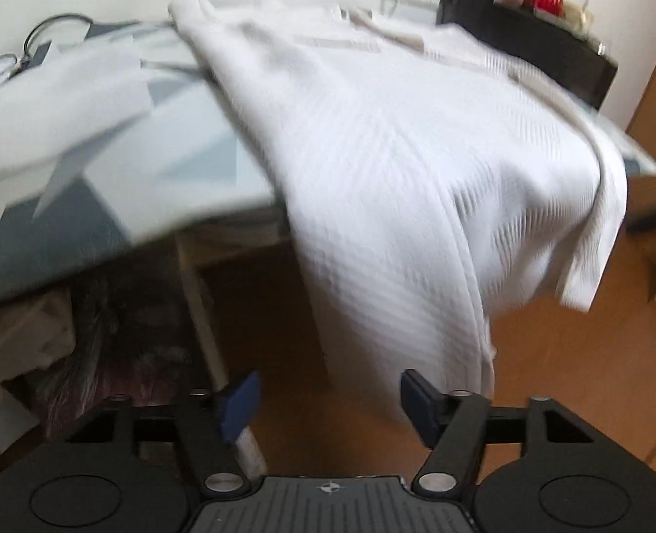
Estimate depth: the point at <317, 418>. 0.884 metres
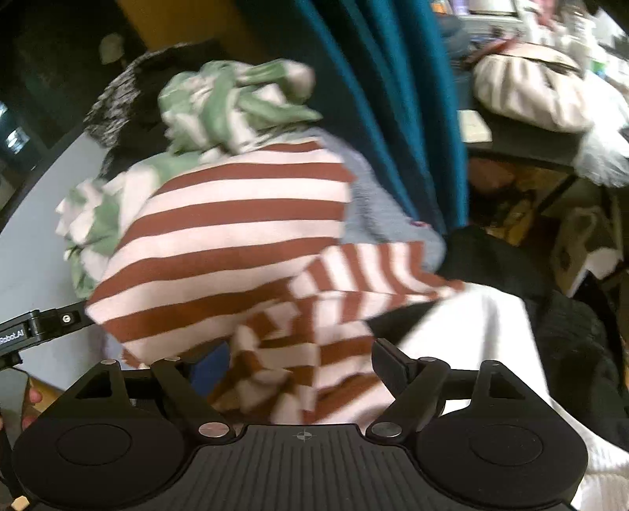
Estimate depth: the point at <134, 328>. 0.161 metres
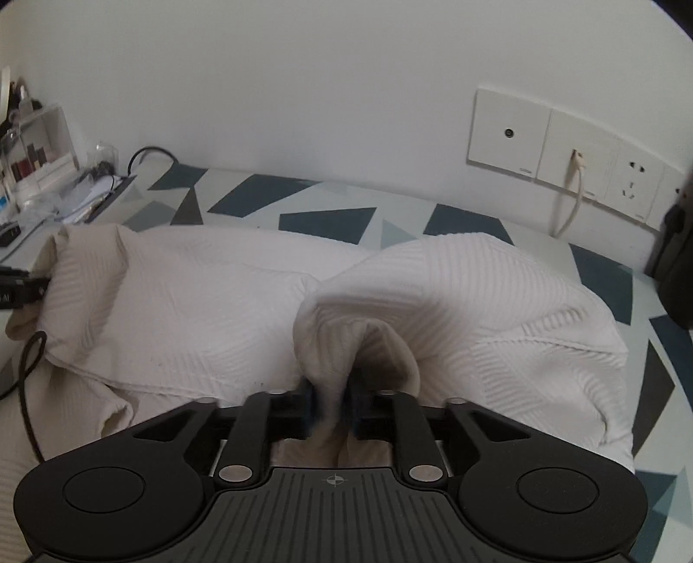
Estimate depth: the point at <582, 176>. 0.290 metres
